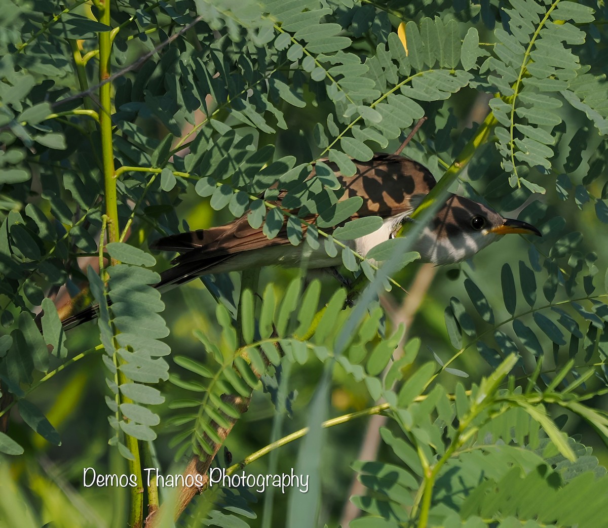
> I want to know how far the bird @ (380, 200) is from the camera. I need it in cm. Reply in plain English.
From the lens, the bird @ (380, 200) is about 57.9 centimeters away.
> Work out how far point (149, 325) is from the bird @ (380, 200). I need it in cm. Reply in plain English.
The distance from point (149, 325) to the bird @ (380, 200) is 22.4 centimeters.
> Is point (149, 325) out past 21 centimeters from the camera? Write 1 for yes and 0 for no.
1
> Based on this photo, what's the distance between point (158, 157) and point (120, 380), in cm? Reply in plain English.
Between point (158, 157) and point (120, 380), the distance is 8.9 centimeters.
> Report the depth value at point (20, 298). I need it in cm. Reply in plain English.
Seen from the camera, point (20, 298) lies at a depth of 41.8 centimeters.
